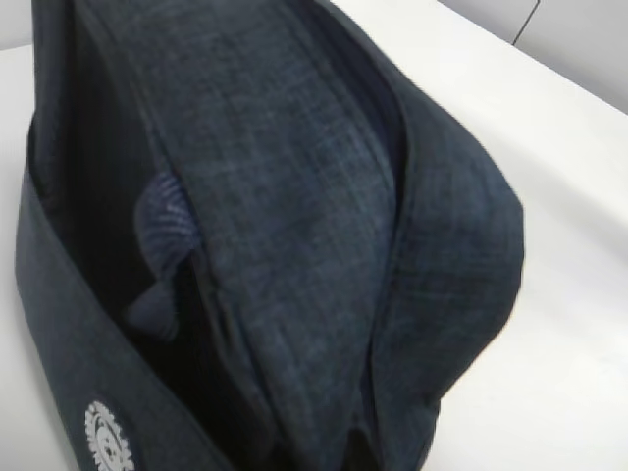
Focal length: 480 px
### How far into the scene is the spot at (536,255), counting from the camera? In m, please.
About 0.396 meters.

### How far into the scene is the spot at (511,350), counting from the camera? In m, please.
About 0.329 meters.

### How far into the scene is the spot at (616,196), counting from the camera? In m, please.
About 0.478 meters.

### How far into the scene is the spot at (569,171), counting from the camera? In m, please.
About 0.486 meters.

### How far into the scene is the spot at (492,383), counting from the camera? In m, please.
About 0.311 meters.

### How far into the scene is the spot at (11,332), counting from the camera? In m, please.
About 0.265 meters.

